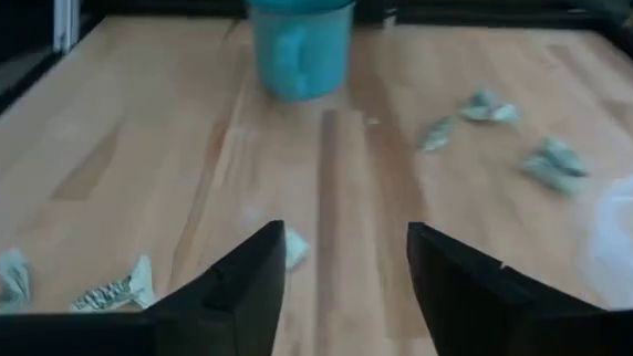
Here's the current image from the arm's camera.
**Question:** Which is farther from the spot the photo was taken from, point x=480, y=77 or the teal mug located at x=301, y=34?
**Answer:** point x=480, y=77

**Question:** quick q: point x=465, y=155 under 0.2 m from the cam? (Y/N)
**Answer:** N.

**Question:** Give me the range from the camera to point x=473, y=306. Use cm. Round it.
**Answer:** 7

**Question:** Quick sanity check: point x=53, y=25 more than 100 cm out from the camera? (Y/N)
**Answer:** N.

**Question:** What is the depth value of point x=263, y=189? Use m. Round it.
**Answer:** 0.29

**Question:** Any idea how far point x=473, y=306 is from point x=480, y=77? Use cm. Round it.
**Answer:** 42

